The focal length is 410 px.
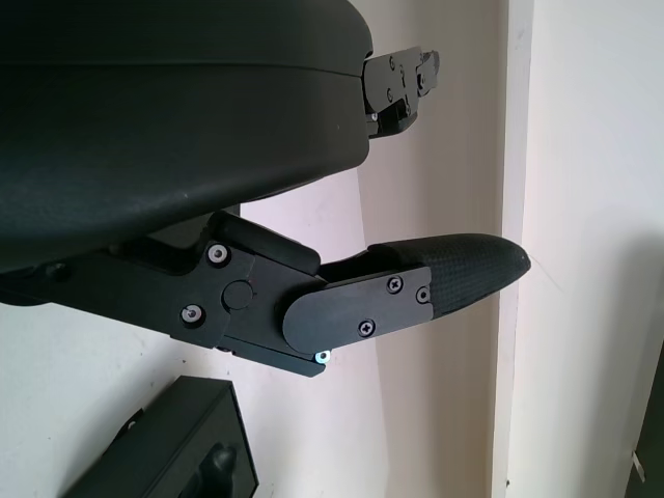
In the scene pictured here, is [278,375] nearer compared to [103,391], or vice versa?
[103,391]

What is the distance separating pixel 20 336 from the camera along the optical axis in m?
0.143

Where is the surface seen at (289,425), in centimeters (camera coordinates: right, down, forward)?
(-3.5, 15.2, 34.2)

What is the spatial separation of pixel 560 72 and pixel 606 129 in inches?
2.77

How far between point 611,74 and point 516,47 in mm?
91

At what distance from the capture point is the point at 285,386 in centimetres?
33.1

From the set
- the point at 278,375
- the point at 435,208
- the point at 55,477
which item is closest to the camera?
the point at 55,477

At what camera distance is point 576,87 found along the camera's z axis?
36.5 centimetres

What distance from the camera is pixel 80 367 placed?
164 mm

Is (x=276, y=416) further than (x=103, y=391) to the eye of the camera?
Yes

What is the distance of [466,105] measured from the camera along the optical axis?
0.394 meters

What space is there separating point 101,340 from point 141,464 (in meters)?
0.054

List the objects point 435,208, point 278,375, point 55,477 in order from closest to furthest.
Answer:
point 55,477
point 278,375
point 435,208

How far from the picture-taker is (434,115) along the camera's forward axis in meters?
0.412

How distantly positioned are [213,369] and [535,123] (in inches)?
13.92

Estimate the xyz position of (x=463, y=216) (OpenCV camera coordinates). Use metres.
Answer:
(0.142, -0.031, 0.438)

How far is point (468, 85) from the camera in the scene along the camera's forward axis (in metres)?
0.387

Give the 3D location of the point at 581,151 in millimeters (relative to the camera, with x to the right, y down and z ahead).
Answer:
(240, -90, 387)

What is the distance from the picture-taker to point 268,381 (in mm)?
306

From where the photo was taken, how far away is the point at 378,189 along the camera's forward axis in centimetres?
46.7

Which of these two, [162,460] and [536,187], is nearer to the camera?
[162,460]

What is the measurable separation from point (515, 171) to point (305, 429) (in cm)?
31.4

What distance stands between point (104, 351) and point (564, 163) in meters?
0.412
